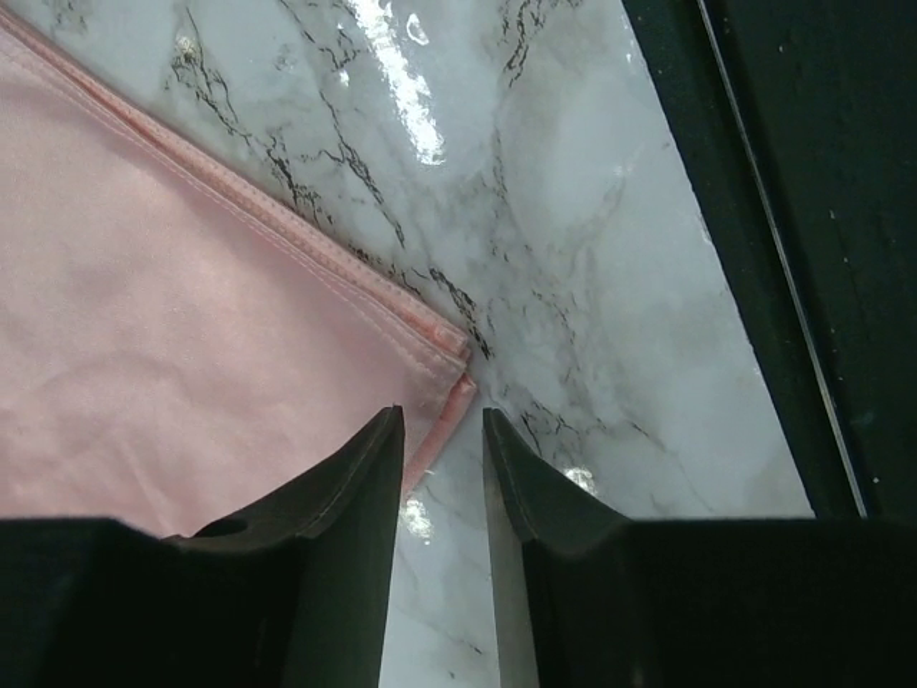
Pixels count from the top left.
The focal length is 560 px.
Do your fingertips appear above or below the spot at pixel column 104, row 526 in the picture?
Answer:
above
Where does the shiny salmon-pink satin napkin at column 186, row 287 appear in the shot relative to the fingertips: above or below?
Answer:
above
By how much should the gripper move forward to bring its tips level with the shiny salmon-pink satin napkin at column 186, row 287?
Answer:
4.8 centimetres
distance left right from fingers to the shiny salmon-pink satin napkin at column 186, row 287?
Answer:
left by 8.1 centimetres
